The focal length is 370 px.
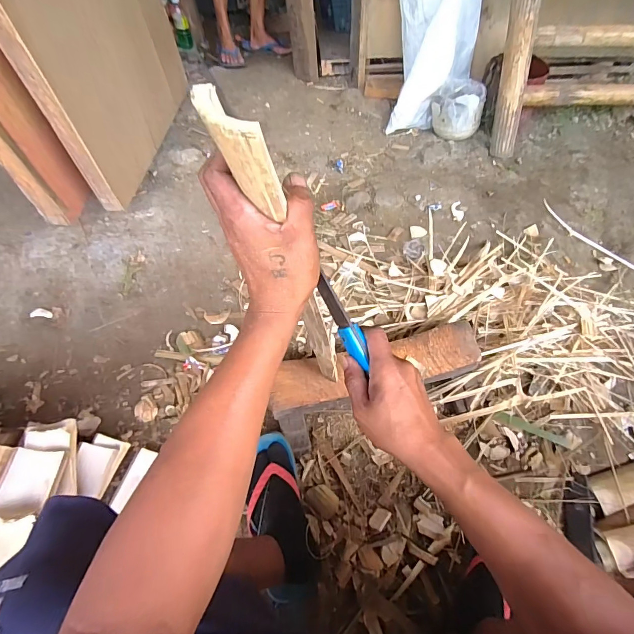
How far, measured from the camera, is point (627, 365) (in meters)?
0.82

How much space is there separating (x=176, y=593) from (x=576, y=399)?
33.65 inches

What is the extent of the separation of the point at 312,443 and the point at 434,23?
130.7 cm

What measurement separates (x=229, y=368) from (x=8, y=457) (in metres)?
0.56

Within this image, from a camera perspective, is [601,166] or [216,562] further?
[601,166]

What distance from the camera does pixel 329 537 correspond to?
2.242ft

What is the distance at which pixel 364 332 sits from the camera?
14.61 inches

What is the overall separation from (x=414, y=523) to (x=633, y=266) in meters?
1.02

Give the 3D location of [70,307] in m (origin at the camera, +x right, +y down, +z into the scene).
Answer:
(-0.594, -0.023, 0.986)

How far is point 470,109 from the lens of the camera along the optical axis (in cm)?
116.1

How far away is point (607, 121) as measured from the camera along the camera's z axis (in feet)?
4.48

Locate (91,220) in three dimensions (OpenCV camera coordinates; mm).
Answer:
(-631, -275, 1139)

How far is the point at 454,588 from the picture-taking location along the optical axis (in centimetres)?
63.7

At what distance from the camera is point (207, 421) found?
0.28 meters

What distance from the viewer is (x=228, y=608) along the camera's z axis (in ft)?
1.11

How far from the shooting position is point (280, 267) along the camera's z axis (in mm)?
294

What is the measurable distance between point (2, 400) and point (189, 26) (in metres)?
1.86

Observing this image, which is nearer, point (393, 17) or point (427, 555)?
point (427, 555)

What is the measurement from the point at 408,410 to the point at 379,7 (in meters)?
1.51

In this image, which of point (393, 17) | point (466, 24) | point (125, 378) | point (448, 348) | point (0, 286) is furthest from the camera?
point (393, 17)

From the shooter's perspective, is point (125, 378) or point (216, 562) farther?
point (125, 378)

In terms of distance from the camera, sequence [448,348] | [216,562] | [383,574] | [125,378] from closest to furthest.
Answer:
[216,562]
[383,574]
[448,348]
[125,378]

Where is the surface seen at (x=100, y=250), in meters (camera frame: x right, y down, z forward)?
(-0.567, -0.177, 1.067)
